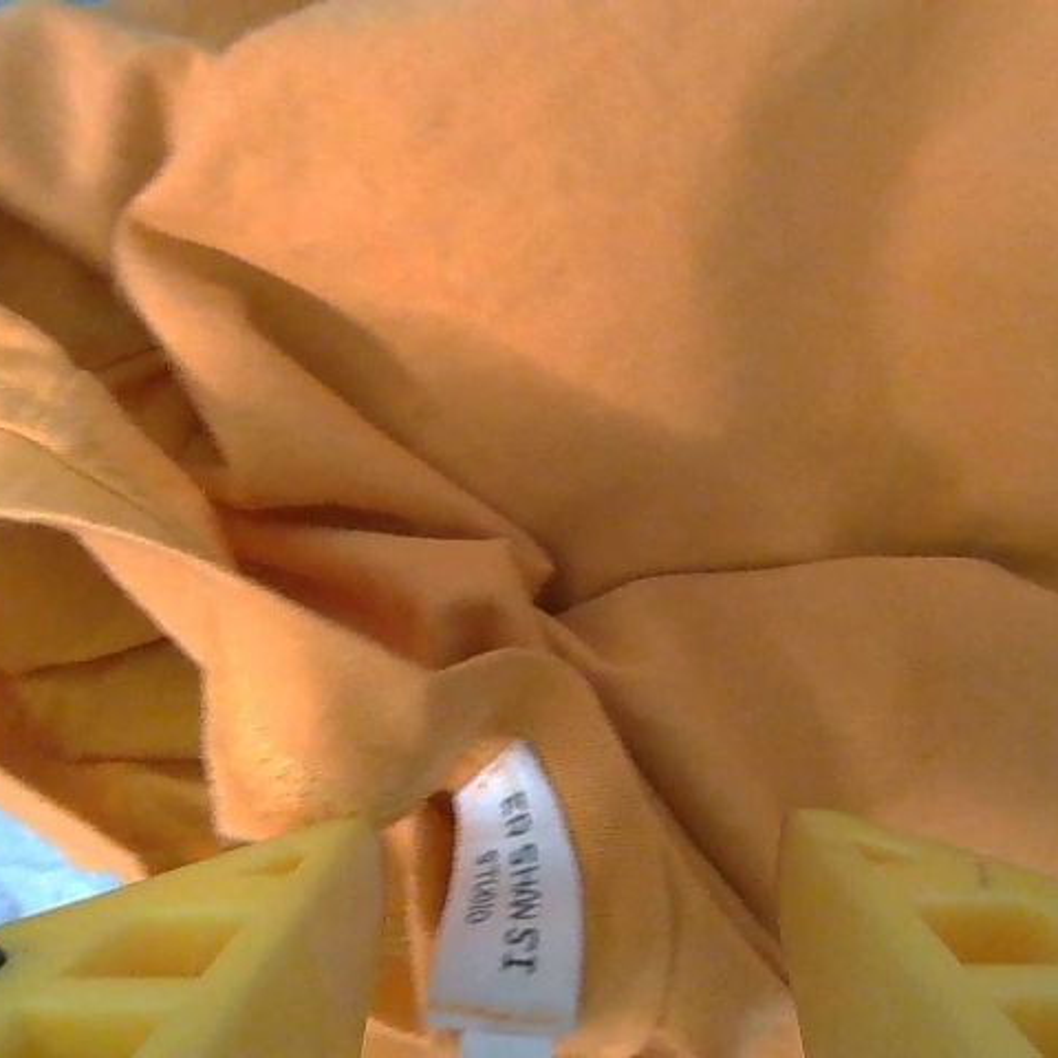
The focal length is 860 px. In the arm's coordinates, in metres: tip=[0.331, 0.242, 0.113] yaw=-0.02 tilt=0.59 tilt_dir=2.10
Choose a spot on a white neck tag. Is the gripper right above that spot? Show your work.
White neck tag: at (505, 904)
Spot straight below the gripper: (677, 765)
Error right in the picture ≈ -0.017 m
Error up in the picture ≈ -0.013 m
Picture right, in the arm's axes = (cos(yaw), sin(yaw)) = (cos(-0.02), sin(-0.02)) = (1.000, -0.020)
Picture up, in the arm's axes = (-sin(yaw), cos(yaw)) = (0.020, 1.000)
Move = error right * picture right + error up * picture up = -0.017 * (1.000, -0.020) + (-0.013) * (0.020, 1.000) = (-0.017, -0.013) m
Target = tip + move = (0.331, 0.242) + (-0.017, -0.013) = (0.314, 0.229) m
Length of the move = sqrt((-0.017)^2 + (-0.013)^2) = 0.021 m
Lined up (within 0.02 m)? 0.021 >= 0.02, so no
